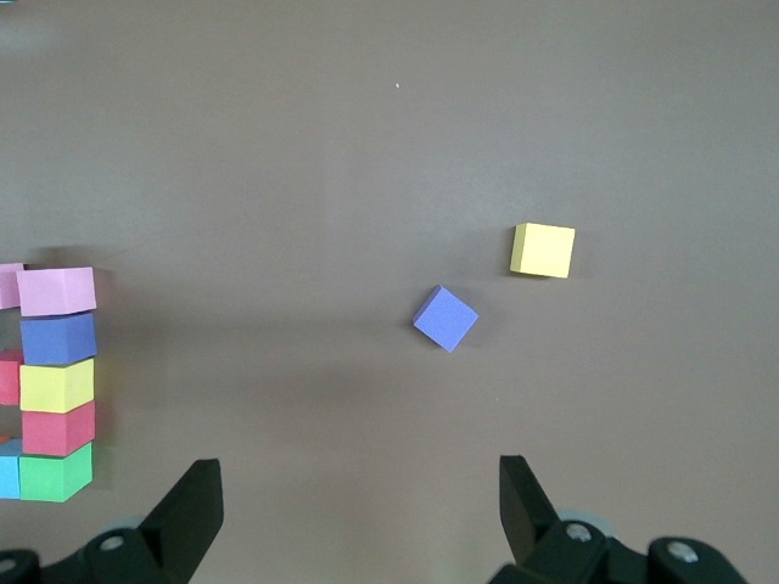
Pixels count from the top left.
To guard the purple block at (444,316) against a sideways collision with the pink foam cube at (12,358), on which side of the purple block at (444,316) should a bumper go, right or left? Left.
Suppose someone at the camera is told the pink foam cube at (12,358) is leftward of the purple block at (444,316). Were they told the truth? Yes.
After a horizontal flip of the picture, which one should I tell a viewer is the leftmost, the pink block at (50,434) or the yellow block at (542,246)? The yellow block.
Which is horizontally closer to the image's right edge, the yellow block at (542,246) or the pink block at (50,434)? The yellow block.
